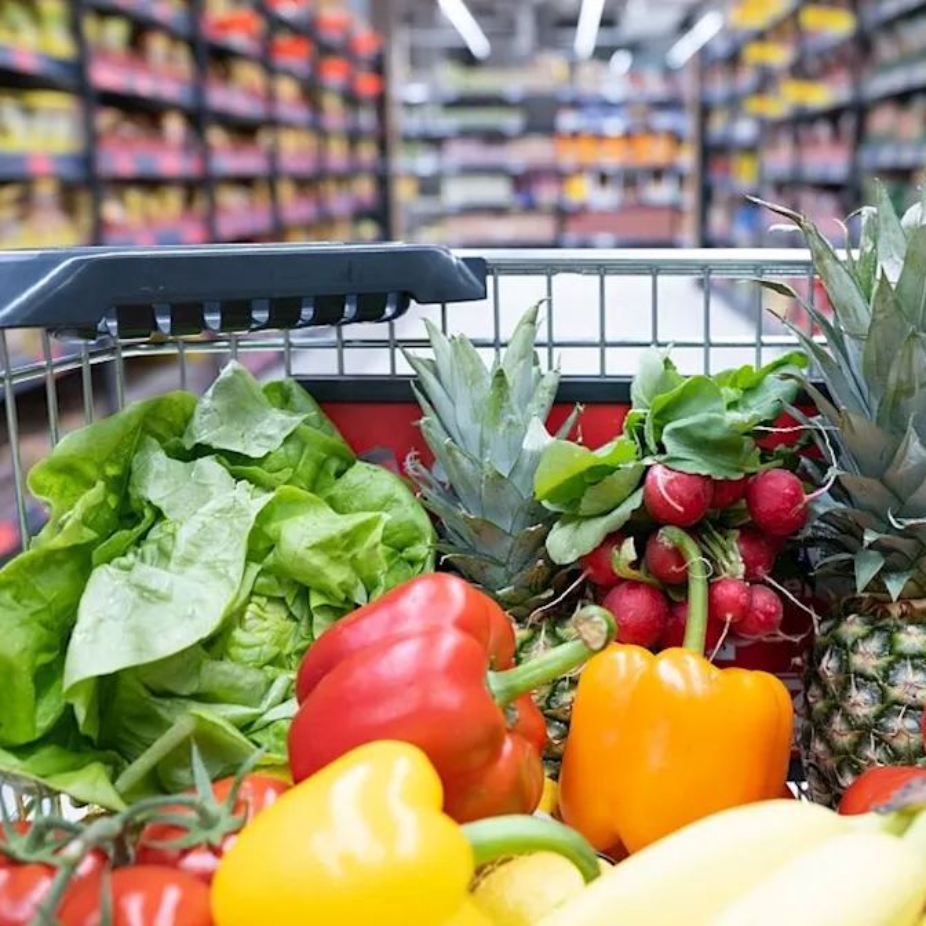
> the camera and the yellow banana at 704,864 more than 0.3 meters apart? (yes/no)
yes
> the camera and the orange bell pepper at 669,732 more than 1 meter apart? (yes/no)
no
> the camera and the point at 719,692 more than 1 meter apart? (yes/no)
no
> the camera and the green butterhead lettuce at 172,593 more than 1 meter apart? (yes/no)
no
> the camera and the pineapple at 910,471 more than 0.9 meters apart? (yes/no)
no
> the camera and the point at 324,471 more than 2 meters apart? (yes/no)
no
